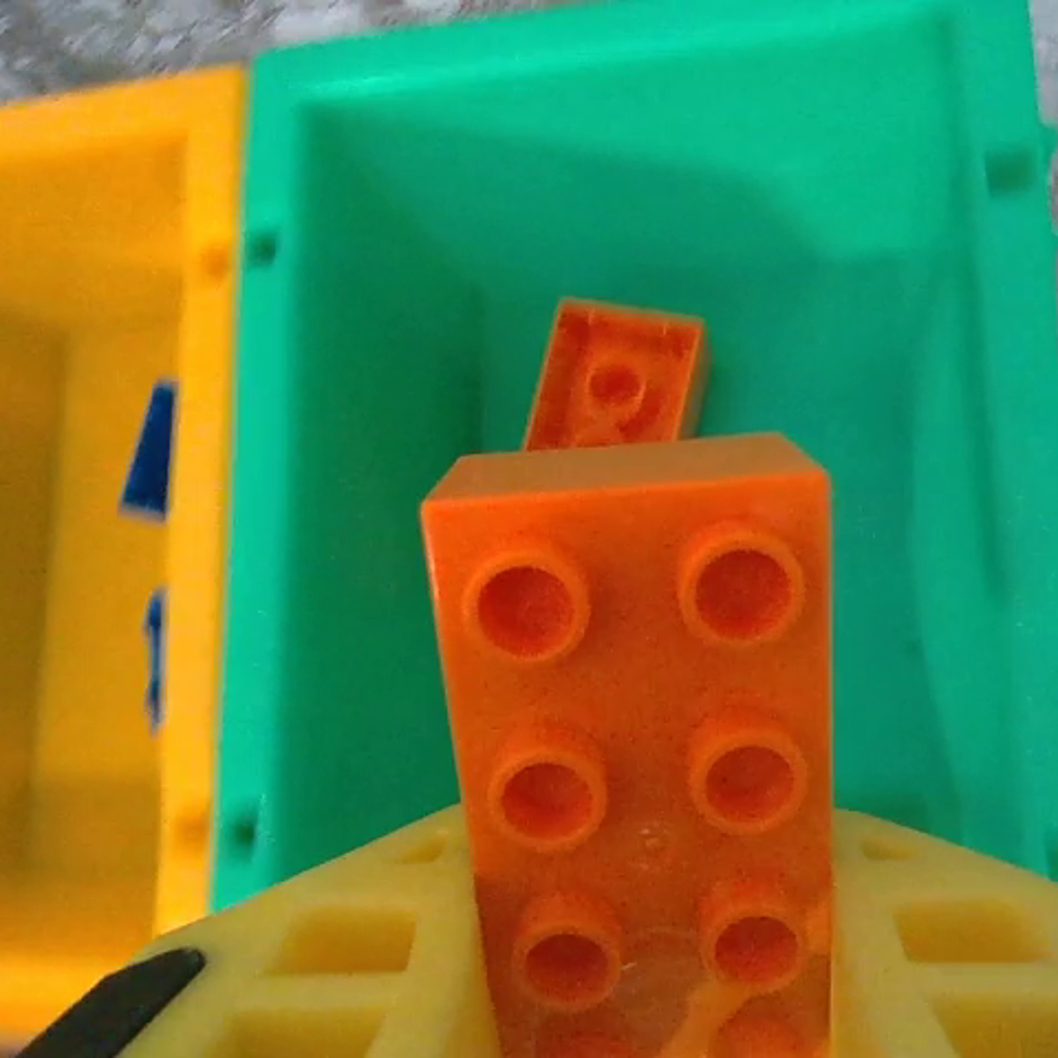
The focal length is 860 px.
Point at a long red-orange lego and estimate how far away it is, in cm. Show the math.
Location: (646, 684)
Opposite edges: (457, 750), (829, 746)
Apparent size = √((829 - 457)² + (750 - 746)²) = 372 px
Real size ≈ 3.0 cm
Distance = focal length · real size / apparent size = 860 · 3.0 / 372 = 6.9 cm
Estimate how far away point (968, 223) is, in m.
0.12
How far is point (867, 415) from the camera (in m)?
0.19
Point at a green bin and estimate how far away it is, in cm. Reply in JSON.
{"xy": [382, 265], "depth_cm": 15.9}
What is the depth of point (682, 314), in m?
0.20
